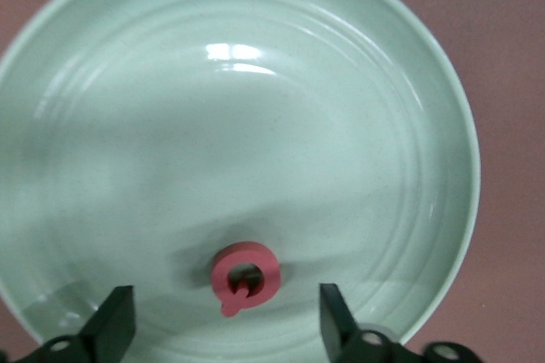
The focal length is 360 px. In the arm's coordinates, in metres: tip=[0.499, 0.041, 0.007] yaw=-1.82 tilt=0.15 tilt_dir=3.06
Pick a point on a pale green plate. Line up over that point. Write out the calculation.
Pale green plate: pixel (212, 95)
Going straight down, the gripper lands at: (226, 289)
Error right in the picture: about -0.004 m
Error up in the picture: about 0.089 m
Picture right, in the arm's axes = (cos(yaw), sin(yaw)) = (cos(-1.82), sin(-1.82)) = (-0.247, -0.969)
Picture up, in the arm's axes = (-sin(yaw), cos(yaw)) = (0.969, -0.247)
Move = error right * picture right + error up * picture up = -0.004 * (-0.247, -0.969) + 0.089 * (0.969, -0.247) = (0.087, -0.018) m
New position = tip + move = (0.499, 0.041) + (0.087, -0.018) = (0.586, 0.023) m
Length of the move = sqrt(0.087^2 + (-0.018)^2) = 0.089 m
Lined up before the move (within 0.02 m)? 0.089 >= 0.02, so no
